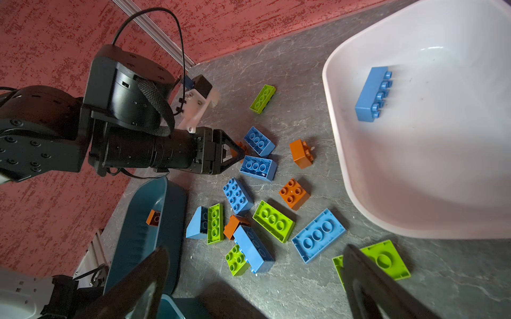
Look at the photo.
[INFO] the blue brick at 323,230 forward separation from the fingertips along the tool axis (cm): 10
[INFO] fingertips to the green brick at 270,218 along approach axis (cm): 14
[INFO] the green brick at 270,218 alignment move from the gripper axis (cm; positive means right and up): [+3, -12]
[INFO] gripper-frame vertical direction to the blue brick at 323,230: down
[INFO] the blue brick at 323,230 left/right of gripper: right
